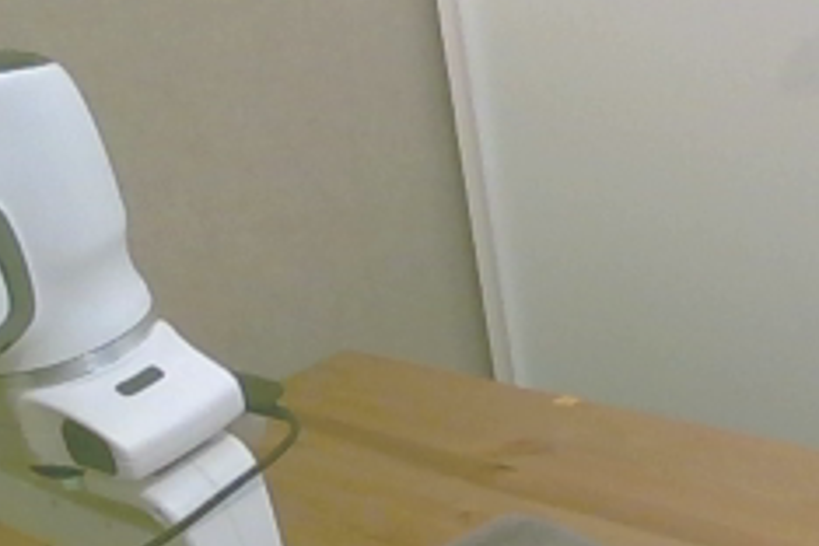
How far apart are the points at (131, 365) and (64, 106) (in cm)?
11.8
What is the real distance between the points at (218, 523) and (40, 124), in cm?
18.5
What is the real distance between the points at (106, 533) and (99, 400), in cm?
8.9
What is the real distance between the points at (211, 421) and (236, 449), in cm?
1.9
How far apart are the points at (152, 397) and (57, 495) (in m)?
0.11
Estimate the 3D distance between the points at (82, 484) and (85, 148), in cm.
16.6
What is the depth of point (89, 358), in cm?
60.3
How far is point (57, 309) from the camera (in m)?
0.59
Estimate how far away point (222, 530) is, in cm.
59.7
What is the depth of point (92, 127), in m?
0.61
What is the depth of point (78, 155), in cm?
59.2
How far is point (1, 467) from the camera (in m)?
0.70
